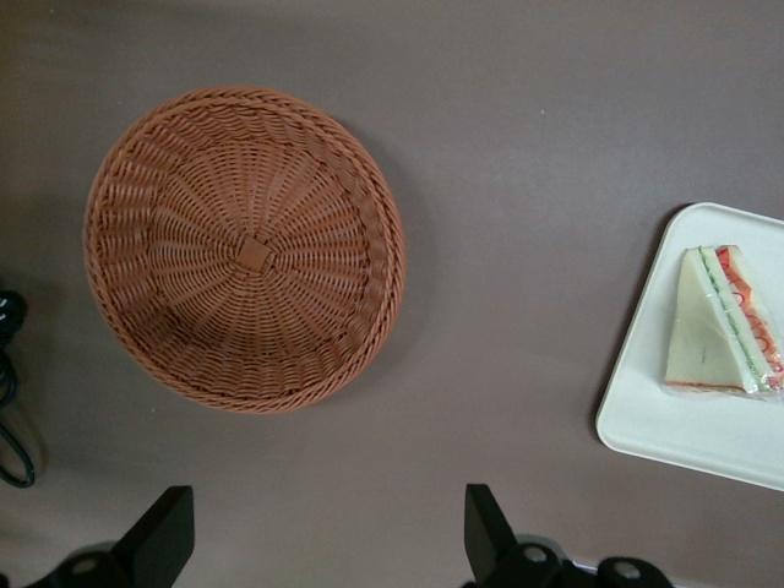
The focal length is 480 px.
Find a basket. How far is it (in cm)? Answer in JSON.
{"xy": [246, 251], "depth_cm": 45.7}
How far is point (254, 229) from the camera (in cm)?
45.2
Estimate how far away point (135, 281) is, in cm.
45.8
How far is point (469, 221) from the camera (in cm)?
46.3
